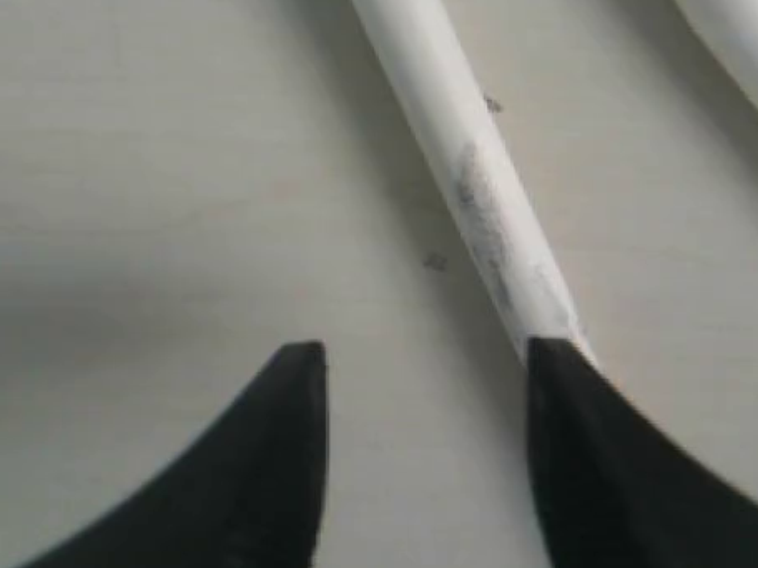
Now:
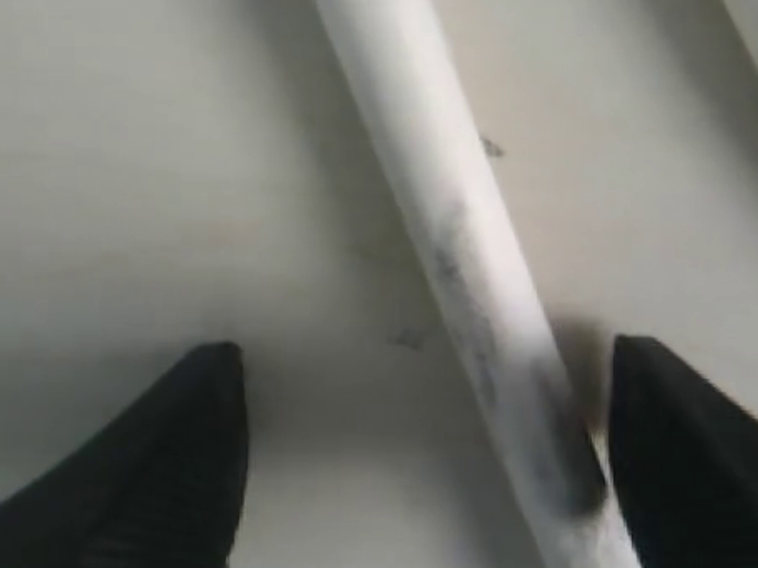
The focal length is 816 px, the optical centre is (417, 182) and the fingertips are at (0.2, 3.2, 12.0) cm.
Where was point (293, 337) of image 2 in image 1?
[346, 267]
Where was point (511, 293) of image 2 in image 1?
[514, 213]
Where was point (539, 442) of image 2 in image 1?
[543, 326]
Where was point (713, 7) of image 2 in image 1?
out of view
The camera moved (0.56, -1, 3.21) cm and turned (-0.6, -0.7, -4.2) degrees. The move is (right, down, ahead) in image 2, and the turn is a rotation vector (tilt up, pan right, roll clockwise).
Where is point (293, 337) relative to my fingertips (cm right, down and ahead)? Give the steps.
In image 1: (346, 267)
Lens distortion: small
Without the rotation = (346, 267) rotated by (0.6, 0.7, 4.2) degrees = (350, 253)
Parallax in y = 253 - 337 = -84 px
Pixels from centre = 253 - 182 = 71 px
Depth = (focal length * move down - pixels from centre * move ahead) / parallax = (816 * (-1) - 71 * 3.21) / (-84) = (-816 - 227.91) / (-84) = -1043.91 / (-84) = 12.4 cm
Right of the camera = (x - centre x) * depth / focal length = (293 - 417) * 12.4 / 816 = -1.9 cm
Down from the camera = (y - centre y) * depth / focal length = (337 - 182) * 12.4 / 816 = 2.4 cm
From the fingertips = (right, down, depth) - fingertips = (-1.9, 2.4, 12.4) - (0.2, 3.2, 12.0) = (-2.1, -0.8, 0.4) cm
Between the fingers? maybe
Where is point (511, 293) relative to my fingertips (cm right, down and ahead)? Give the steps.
In image 1: (514, 213)
Lens distortion: small
Without the rotation = (514, 213) rotated by (0.6, 0.7, 4.2) degrees = (522, 212)
Parallax in y = 212 - 293 = -81 px
Pixels from centre = 212 - 182 = 30 px
Depth = (focal length * move down - pixels from centre * move ahead) / parallax = (816 * (-1) - 30 * 3.21) / (-81) = (-816 - 96.3) / (-81) = -912.3 / (-81) = 11.3 cm
Right of the camera = (x - centre x) * depth / focal length = (511 - 417) * 11.3 / 816 = 1.3 cm
Down from the camera = (y - centre y) * depth / focal length = (293 - 182) * 11.3 / 816 = 1.5 cm
From the fingertips = (right, down, depth) - fingertips = (1.3, 1.5, 11.3) - (0.2, 3.2, 12.0) = (1.1, -1.7, -0.7) cm
Between the fingers? maybe
